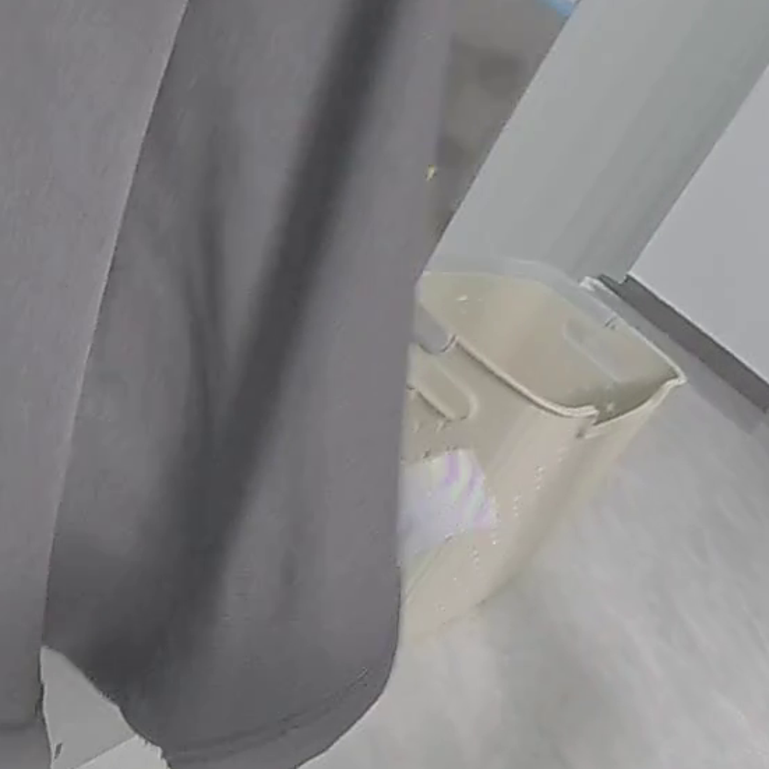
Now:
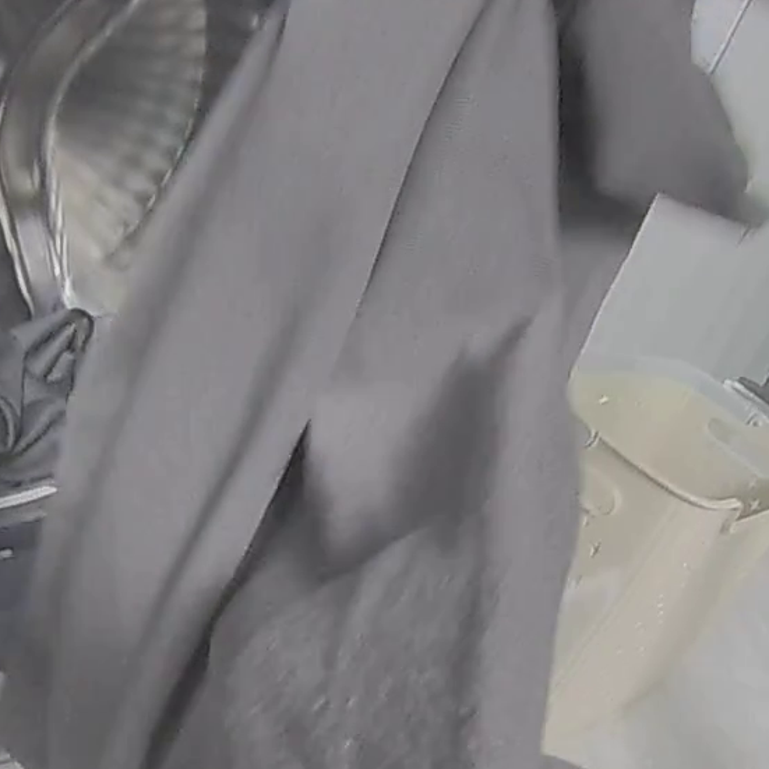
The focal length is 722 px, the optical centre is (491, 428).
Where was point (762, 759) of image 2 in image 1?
[614, 652]
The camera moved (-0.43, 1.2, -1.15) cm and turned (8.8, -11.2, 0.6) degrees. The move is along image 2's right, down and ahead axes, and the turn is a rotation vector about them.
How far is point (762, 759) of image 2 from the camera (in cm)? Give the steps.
Match in image 1: (614, 652)
Lens distortion: too large to triangulate
Depth ≈ 86.9 cm
